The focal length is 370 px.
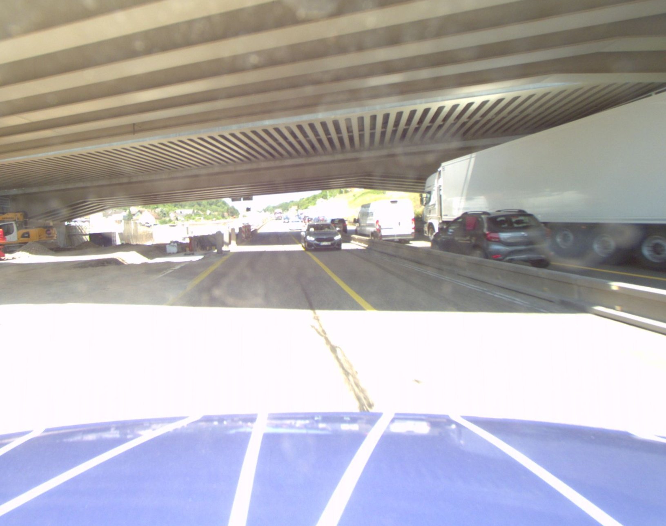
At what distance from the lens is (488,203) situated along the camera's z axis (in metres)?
15.9

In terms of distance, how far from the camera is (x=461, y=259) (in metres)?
10.1

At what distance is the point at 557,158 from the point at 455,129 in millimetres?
14000

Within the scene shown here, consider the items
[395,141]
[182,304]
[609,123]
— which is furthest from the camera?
[395,141]

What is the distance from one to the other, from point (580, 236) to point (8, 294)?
16.8 m

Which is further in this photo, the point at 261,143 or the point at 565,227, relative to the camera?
the point at 261,143

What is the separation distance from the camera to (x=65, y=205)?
36835 mm

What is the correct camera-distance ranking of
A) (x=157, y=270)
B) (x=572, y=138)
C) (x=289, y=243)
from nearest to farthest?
(x=572, y=138) → (x=157, y=270) → (x=289, y=243)

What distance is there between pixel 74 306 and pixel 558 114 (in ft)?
89.7

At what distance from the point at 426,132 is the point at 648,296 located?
22.0 m

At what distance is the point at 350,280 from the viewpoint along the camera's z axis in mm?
10208

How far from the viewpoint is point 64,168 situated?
2561 cm

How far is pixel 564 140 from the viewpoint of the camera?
471 inches

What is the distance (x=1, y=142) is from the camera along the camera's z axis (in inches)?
477

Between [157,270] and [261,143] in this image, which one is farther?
[261,143]

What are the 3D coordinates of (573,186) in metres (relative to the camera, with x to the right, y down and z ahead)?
(6.55, -2.22, 11.87)

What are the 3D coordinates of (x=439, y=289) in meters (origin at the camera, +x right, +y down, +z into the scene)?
(2.18, 0.55, 8.83)

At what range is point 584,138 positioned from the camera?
11.3 metres

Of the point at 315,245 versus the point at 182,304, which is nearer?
the point at 182,304

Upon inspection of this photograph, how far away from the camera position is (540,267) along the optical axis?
9749mm

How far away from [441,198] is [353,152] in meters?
11.5

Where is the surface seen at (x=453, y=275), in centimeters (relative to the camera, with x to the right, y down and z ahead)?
(290, 28, 1029)

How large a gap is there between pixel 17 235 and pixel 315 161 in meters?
27.2
